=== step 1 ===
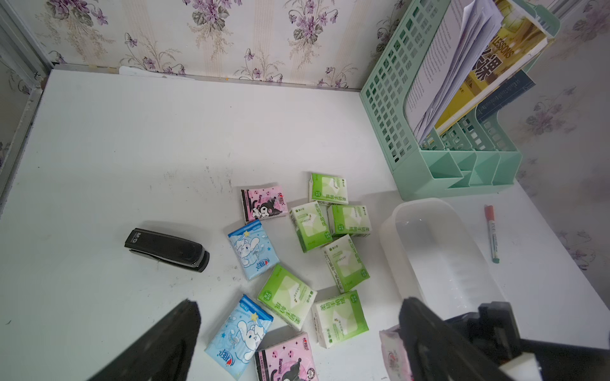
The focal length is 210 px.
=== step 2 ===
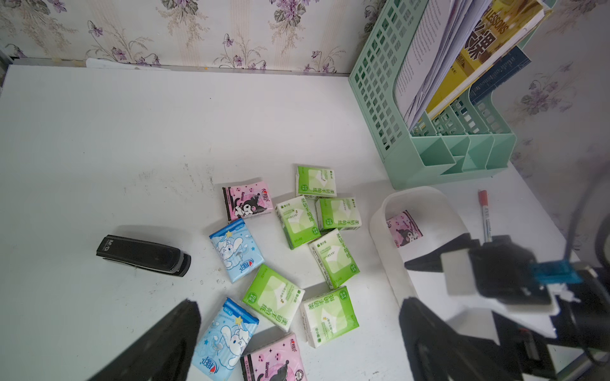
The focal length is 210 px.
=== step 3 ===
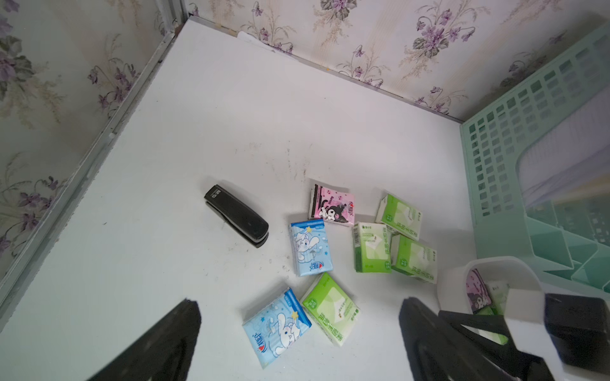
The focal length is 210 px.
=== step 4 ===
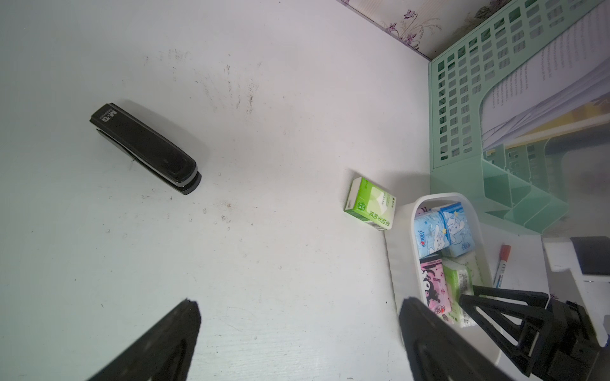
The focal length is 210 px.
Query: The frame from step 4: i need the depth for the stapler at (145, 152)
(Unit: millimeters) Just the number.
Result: 204
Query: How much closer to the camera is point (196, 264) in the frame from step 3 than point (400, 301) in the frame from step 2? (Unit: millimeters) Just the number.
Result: 64
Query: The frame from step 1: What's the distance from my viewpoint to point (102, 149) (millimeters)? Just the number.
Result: 366
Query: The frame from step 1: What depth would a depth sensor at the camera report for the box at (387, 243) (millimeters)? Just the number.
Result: 387
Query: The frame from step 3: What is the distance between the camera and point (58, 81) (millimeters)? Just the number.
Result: 290
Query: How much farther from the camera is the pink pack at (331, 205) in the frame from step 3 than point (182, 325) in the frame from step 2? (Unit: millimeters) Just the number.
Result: 266
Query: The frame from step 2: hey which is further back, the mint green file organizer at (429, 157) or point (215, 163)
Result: mint green file organizer at (429, 157)
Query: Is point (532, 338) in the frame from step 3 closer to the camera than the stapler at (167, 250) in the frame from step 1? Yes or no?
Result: Yes
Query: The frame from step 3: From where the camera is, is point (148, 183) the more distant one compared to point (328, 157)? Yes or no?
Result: No
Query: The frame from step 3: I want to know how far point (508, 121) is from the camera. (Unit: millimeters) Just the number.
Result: 439
